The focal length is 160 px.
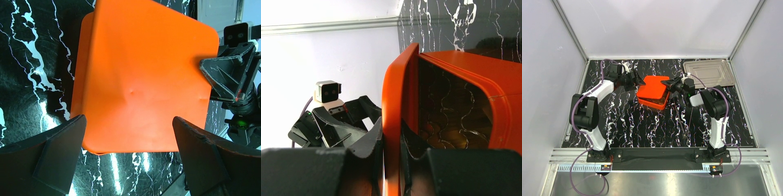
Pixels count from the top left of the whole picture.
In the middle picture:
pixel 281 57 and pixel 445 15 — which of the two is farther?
pixel 281 57

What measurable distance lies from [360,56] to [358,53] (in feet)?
0.052

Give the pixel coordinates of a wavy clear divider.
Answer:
(448, 114)

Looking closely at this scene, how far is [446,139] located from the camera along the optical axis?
194 millimetres

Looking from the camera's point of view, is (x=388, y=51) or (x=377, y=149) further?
(x=388, y=51)

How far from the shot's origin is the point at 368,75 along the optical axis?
0.758 metres

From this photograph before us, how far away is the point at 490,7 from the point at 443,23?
11.2 cm

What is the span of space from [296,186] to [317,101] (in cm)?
33.8

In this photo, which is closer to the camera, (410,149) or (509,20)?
(410,149)

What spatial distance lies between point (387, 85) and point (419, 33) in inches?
13.29

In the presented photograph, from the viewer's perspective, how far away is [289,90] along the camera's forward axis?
72.9 centimetres

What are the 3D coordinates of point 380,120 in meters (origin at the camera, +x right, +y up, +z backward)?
(-0.010, -0.017, -0.130)

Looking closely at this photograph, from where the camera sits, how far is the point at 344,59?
0.739 metres

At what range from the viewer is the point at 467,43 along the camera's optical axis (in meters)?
0.201

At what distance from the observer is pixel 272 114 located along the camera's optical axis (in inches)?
28.82

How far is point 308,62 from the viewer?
724 mm

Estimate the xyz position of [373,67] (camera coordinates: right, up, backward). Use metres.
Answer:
(-0.090, 0.154, -0.757)

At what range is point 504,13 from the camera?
0.465 ft
